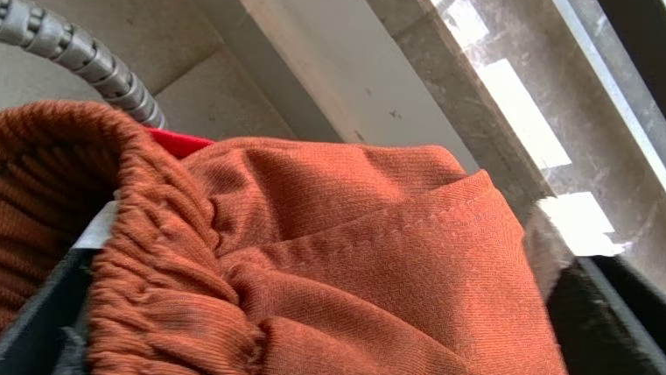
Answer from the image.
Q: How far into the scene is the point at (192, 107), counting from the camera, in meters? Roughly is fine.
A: Estimated at 0.55m.
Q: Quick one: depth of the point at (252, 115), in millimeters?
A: About 578mm from the camera.
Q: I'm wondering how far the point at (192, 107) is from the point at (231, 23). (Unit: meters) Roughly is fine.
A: roughly 0.09m
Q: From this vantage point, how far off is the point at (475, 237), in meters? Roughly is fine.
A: Roughly 0.15m from the viewpoint.
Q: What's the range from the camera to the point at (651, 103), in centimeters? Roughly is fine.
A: Roughly 39cm from the viewpoint.
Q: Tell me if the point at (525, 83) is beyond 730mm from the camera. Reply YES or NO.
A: NO
